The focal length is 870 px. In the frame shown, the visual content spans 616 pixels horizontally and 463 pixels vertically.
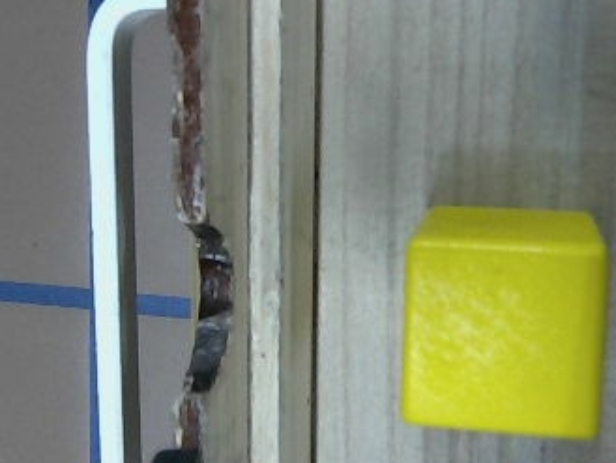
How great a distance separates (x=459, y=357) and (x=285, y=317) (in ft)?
0.120

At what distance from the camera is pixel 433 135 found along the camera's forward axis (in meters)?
0.204

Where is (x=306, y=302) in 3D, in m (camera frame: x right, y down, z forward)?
(0.000, 0.016, 0.195)

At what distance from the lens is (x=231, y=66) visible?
159mm

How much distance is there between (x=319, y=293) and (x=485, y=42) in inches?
2.86

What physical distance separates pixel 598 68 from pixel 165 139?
260 mm

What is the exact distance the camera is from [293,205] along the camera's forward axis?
0.180m

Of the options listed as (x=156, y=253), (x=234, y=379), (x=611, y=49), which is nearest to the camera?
(x=234, y=379)

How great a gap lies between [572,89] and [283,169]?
7.3 cm

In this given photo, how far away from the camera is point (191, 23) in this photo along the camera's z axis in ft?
0.498

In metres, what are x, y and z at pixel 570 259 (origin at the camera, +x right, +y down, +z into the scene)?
(0.052, 0.006, 0.170)

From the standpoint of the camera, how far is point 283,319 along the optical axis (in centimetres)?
18.0

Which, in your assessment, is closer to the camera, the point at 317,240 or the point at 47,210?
the point at 317,240

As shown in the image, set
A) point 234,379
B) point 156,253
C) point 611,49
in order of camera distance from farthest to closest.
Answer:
1. point 156,253
2. point 611,49
3. point 234,379

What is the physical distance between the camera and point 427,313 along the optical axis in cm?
17.8

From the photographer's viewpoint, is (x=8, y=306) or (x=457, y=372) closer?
(x=457, y=372)

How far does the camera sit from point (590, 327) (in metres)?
0.171

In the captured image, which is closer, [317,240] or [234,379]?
[234,379]

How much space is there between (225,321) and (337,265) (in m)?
0.051

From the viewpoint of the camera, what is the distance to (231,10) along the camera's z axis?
157 mm

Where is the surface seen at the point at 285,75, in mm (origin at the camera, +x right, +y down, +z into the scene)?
(-4, -31, 173)

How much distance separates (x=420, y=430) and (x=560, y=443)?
35 mm

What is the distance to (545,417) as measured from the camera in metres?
0.174
